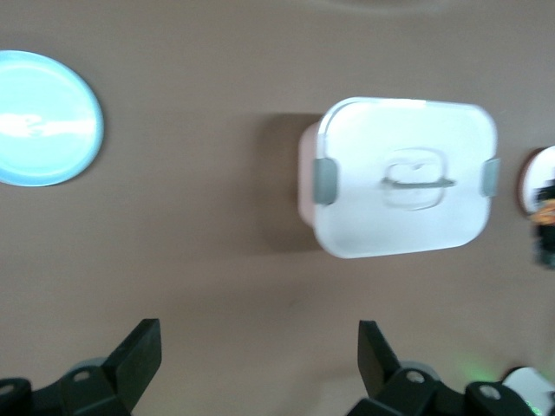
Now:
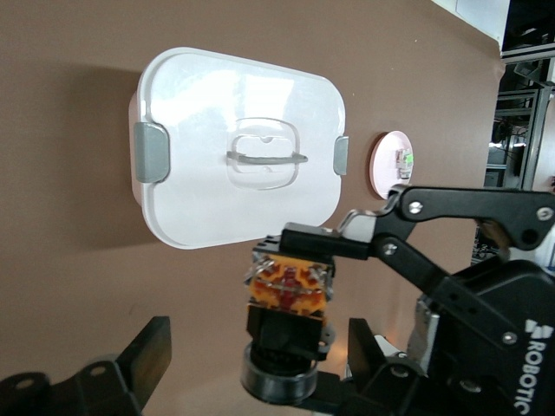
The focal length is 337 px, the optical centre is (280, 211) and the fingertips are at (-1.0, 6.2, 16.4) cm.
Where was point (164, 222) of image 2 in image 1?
[329, 235]
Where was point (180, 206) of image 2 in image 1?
[343, 223]
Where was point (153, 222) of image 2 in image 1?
[321, 235]
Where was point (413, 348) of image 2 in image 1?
out of view
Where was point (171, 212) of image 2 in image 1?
[335, 228]
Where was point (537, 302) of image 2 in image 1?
out of view
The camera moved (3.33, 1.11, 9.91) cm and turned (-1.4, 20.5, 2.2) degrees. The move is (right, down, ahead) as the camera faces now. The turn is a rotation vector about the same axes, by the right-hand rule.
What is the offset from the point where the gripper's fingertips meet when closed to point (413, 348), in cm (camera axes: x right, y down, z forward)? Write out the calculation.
Match in image 1: out of view, so can't triangulate
Estimated depth ≈ 18.5 cm
Right of the camera = (x − centre x) × depth ÷ focal length = (413 − 280) × 18.5 ÷ 337 = 7.3 cm
Down from the camera = (y − centre y) × depth ÷ focal length = (348 − 211) × 18.5 ÷ 337 = 7.5 cm
Offset = (right, down, depth) − fingertips = (7.3, 7.5, 18.5) − (-1.0, 6.2, 16.4) = (8.3, 1.3, 2.1) cm
Would closing now pinch that exact spot? no
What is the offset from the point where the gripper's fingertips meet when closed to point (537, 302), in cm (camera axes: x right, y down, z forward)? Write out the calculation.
Match in image 1: out of view, so can't triangulate
Estimated depth ≈ 15.6 cm
Right of the camera = (x − centre x) × depth ÷ focal length = (537 − 280) × 15.6 ÷ 337 = 11.9 cm
Down from the camera = (y − centre y) × depth ÷ focal length = (302 − 211) × 15.6 ÷ 337 = 4.2 cm
Offset = (right, down, depth) − fingertips = (11.9, 4.2, 15.6) − (-1.0, 6.2, 16.4) = (12.9, -2.0, -0.8) cm
Would closing now pinch that exact spot? no
